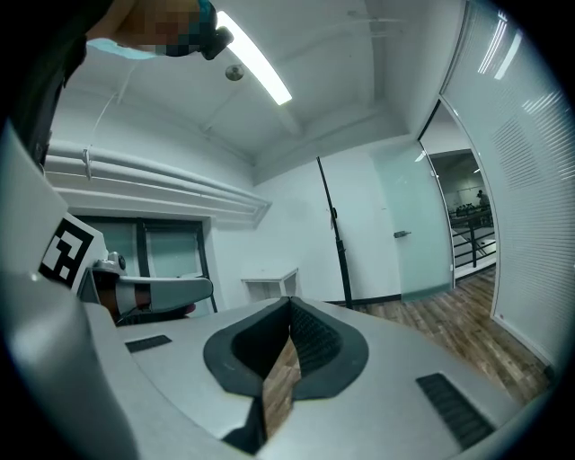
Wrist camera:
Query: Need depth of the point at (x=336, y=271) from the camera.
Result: In camera coordinates, the point at (x=336, y=271) has a depth of 2.06m.
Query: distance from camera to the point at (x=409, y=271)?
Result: The camera is separated from the point at (x=409, y=271) by 1.54m.
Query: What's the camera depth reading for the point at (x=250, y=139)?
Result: The camera sees the point at (x=250, y=139) at a depth of 2.40m.
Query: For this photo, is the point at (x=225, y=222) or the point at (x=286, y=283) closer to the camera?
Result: Of the point at (x=225, y=222) and the point at (x=286, y=283), the lower depth value goes to the point at (x=225, y=222).
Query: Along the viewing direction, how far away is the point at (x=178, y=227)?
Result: From where the picture was taken, the point at (x=178, y=227) is about 1.67m away.
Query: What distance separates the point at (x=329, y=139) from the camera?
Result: In camera coordinates, the point at (x=329, y=139) has a depth of 2.16m.
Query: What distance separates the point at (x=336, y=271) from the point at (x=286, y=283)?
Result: The distance separating the point at (x=336, y=271) and the point at (x=286, y=283) is roughly 0.98m.
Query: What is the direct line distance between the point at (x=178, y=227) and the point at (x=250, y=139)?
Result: The actual distance between the point at (x=178, y=227) and the point at (x=250, y=139) is close to 2.11m.
